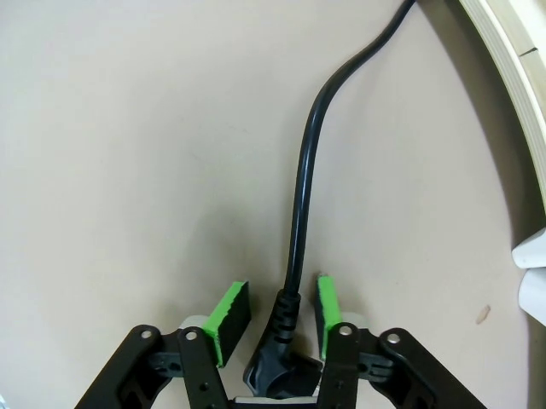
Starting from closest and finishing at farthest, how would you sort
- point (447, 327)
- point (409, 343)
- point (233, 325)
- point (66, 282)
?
point (409, 343), point (233, 325), point (66, 282), point (447, 327)

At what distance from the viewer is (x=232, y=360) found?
0.16 m

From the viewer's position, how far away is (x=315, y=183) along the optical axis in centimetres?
16.0

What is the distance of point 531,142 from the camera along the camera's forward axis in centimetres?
13.3

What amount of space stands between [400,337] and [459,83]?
0.17 metres

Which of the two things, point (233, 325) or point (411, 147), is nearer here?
point (233, 325)

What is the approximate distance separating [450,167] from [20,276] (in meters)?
0.27

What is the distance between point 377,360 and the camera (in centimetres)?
9.4

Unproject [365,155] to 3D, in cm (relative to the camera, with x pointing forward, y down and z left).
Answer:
(16.3, -3.1, -5.0)

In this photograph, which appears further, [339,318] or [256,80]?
[256,80]

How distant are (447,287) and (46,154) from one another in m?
0.26

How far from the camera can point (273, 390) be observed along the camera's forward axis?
129mm

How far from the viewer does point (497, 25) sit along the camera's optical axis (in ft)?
0.39

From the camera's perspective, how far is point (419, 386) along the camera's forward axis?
0.254ft

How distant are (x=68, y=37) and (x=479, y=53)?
0.28 m

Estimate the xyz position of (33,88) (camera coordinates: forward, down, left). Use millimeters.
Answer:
(139, -76, 149)

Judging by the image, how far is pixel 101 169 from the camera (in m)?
0.15
